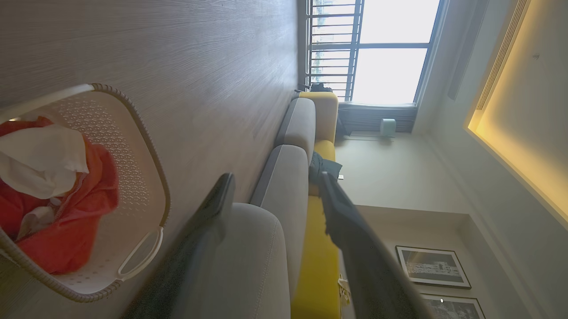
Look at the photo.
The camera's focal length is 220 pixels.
By my estimate, the spot at pixel (519, 55) is 207 centimetres from the camera.
Of the spot at pixel (226, 269) and the spot at pixel (297, 115), the one sitting further away is the spot at pixel (297, 115).
The spot at pixel (381, 52) is at a depth of 326 centimetres.
The camera depth at the spot at pixel (410, 188) is 258 centimetres.
From the spot at pixel (381, 52) to the spot at pixel (226, 269) it is 365 centimetres.
